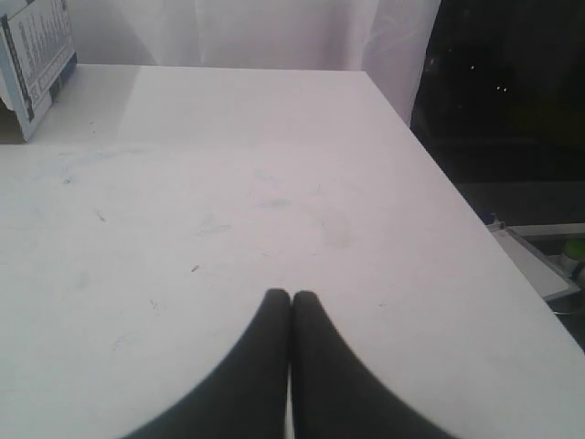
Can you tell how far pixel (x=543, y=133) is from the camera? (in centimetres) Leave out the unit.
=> 170.8
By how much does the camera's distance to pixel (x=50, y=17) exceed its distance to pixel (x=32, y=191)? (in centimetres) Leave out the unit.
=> 11.1
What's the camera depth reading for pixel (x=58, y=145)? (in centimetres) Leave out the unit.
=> 46.7
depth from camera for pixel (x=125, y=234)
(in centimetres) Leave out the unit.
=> 36.4
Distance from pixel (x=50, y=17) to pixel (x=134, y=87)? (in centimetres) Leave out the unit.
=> 12.1
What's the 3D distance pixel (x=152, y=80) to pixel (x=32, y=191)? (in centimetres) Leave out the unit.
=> 27.3
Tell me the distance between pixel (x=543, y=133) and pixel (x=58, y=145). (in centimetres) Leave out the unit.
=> 172.9
